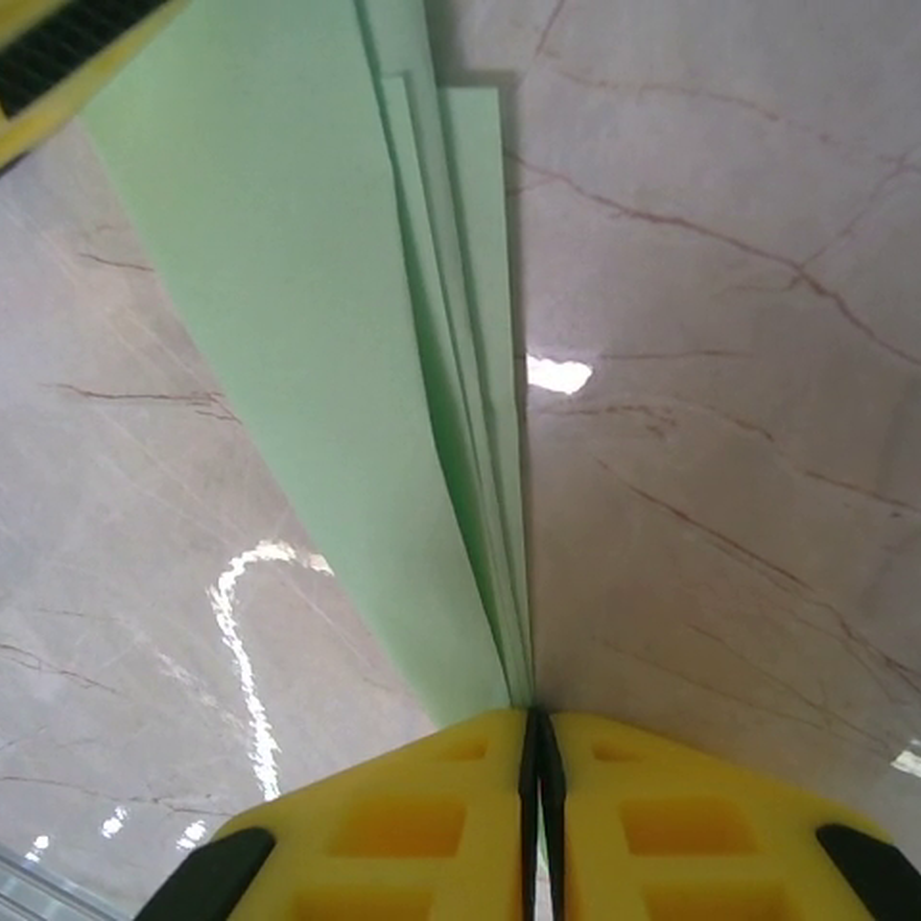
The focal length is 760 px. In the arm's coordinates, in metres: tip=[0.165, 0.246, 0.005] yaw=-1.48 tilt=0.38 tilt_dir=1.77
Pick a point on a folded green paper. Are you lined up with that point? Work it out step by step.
Folded green paper: pixel (313, 288)
Where the gripper would land: (545, 745)
Error right in the image ≈ -0.023 m
Error up in the image ≈ 0.056 m
Image right, in the arm's axes = (cos(yaw), sin(yaw)) = (cos(-1.48), sin(-1.48)) = (0.091, -0.996)
Image up, in the arm's axes = (-sin(yaw), cos(yaw)) = (0.996, 0.091)
Move = error right * image right + error up * image up = -0.023 * (0.091, -0.996) + 0.056 * (0.996, 0.091) = (0.054, 0.028) m
New position = tip + move = (0.165, 0.246) + (0.054, 0.028) = (0.219, 0.274) m
Length of the move = sqrt(0.054^2 + 0.028^2) = 0.061 m
Lined up (within 0.02 m)? 0.061 >= 0.02, so no
